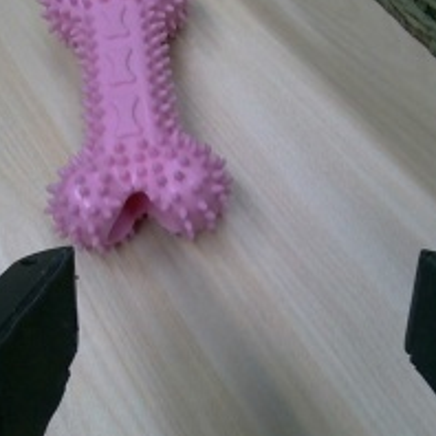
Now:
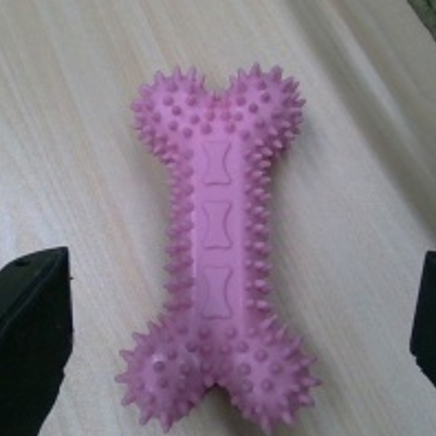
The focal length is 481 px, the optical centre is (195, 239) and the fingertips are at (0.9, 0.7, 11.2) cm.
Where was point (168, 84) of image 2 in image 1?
out of view
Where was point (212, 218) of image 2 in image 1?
[115, 61]
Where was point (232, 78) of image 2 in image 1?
out of view
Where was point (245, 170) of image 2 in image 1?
[141, 25]
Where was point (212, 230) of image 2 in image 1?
[116, 68]
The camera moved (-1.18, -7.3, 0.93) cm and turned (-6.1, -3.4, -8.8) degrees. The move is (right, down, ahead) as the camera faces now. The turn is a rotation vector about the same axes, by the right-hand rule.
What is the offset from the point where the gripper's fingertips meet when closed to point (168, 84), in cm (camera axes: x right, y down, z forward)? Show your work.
Same point in image 1: out of view, so can't triangulate
Estimated depth ≈ 15.8 cm
Right of the camera = (x - centre x) × depth / focal length = (168 - 195) × 15.8 / 481 = -0.9 cm
Down from the camera = (y - centre y) × depth / focal length = (84 - 239) × 15.8 / 481 = -5.1 cm
Offset = (right, down, depth) - fingertips = (-0.9, -5.1, 15.8) - (0.9, 0.7, 11.2) = (-1.8, -5.8, 4.6) cm
Is that point where the fingertips would close? no
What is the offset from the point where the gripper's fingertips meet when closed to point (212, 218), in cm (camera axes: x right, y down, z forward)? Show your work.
Same point in image 1: (115, 61)
Lens distortion: small
Corrected for the turn = (115, 61) rotated by (6.1, 3.4, 8.8) degrees = (174, -7)
Disparity in y = -7 - 218 = -225 px
Pixels from centre = -7 - 239 = -246 px
Depth = (focal length × move down - pixels from centre × move ahead) / disparity = (481 × (-7.3) - (-246) × 0.93) / (-225) = (-3511.3 - (-228.78)) / (-225) = -3282.52 / (-225) = 14.6 cm
Right of the camera = (x - centre x) × depth / focal length = (212 - 195) × 14.6 / 481 = 0.5 cm
Down from the camera = (y - centre y) × depth / focal length = (218 - 239) × 14.6 / 481 = -0.6 cm
Offset = (right, down, depth) - fingertips = (0.5, -0.6, 14.6) - (0.9, 0.7, 11.2) = (-0.4, -1.3, 3.4) cm
Is that point where the fingertips would close? no
